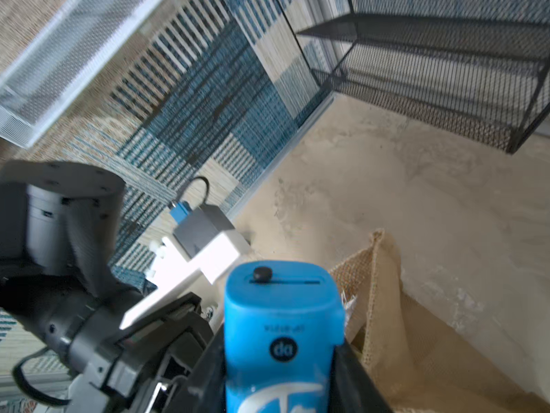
So how much further back is the spot at pixel (517, 340) than the spot at pixel (295, 298), then, in m?
Answer: 0.18 m.
How far is the spot at pixel (295, 298) from the spot at pixel (150, 91), in m?
Answer: 0.46 m.
What depth would a depth sensor at the camera report for the spot at pixel (270, 329), in m?
Answer: 0.07 m.
Quick check: how far is the spot at pixel (517, 340) from the spot at pixel (545, 267), in m?
Answer: 0.08 m.
What's the camera depth reading for the spot at pixel (525, 297), in m?
Answer: 0.26 m.
